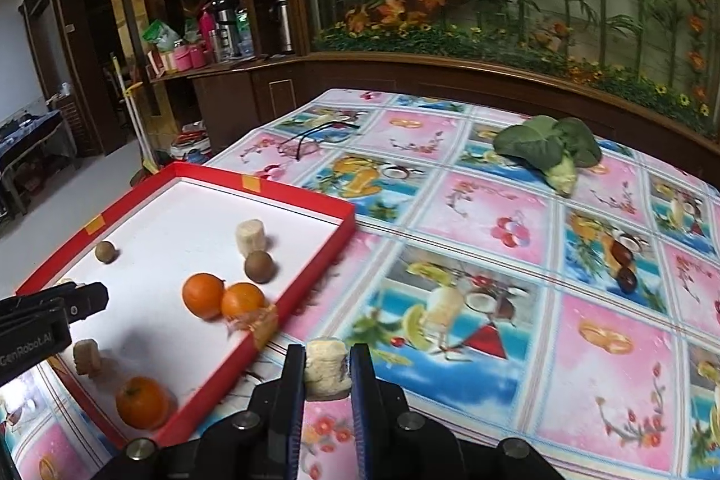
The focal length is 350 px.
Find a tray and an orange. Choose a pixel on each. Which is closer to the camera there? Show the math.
Tray: at (170, 229), depth ≈ 33.5 cm
Orange: at (202, 292), depth ≈ 23.0 cm
Depths: 23.0 < 33.5
Closer to the camera: orange
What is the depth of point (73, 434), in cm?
18.2
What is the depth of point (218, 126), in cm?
158.8
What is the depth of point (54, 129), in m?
2.488
